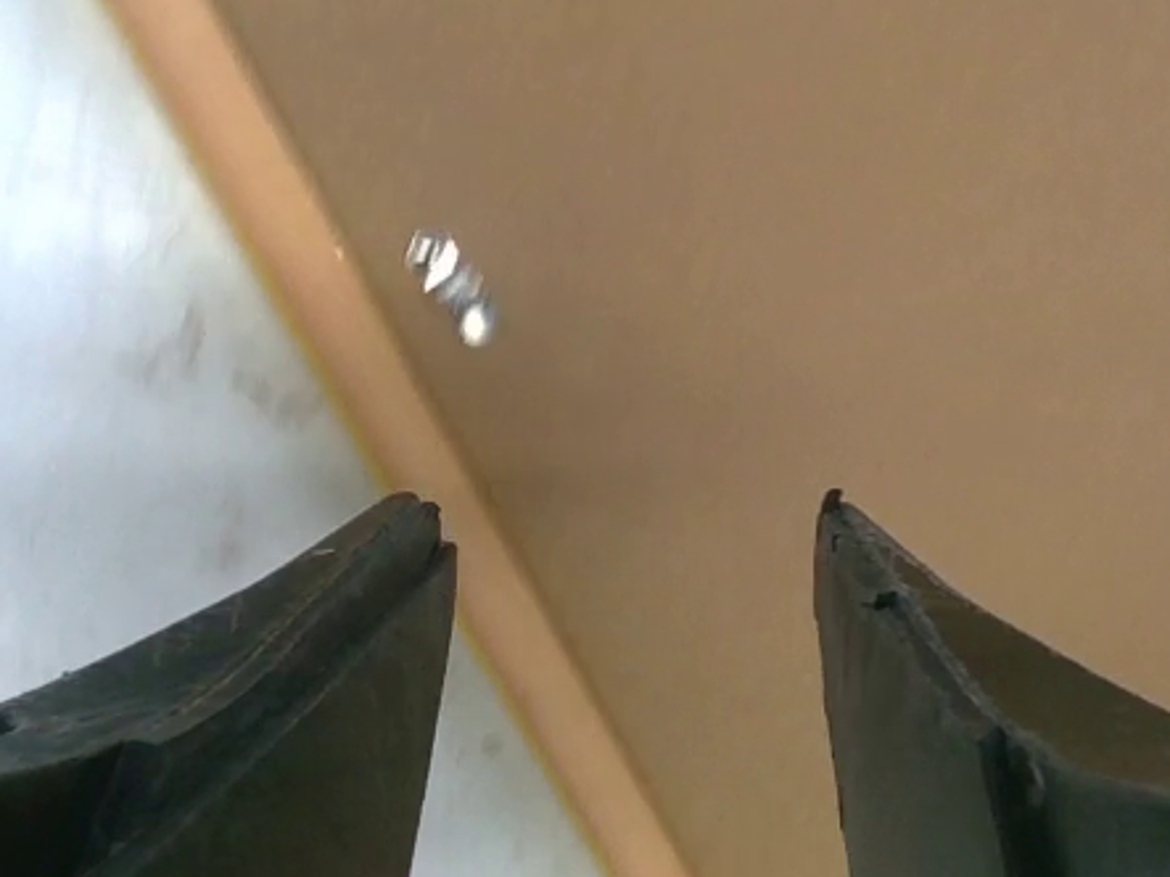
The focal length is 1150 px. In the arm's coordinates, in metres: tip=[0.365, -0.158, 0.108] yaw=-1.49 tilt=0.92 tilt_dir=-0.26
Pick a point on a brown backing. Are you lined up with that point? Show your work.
Brown backing: pixel (891, 72)
Going straight down, the gripper lands at: (465, 459)
Gap right in the image ≈ 0.097 m
Gap up in the image ≈ 0.086 m
Image right, in the arm's axes = (cos(yaw), sin(yaw)) = (cos(-1.49), sin(-1.49)) = (0.081, -0.997)
Image up, in the arm's axes = (-sin(yaw), cos(yaw)) = (0.997, 0.081)
Move = gap right × image right + gap up × image up = 0.097 × (0.081, -0.997) + 0.086 × (0.997, 0.081) = (0.094, -0.090) m
Goal = tip + move = (0.365, -0.158) + (0.094, -0.090) = (0.459, -0.248) m
Distance to move = √(0.094² + (-0.090)²) = 0.130 m
Lined up (within 0.02 m)? 0.130 ≥ 0.02, so no
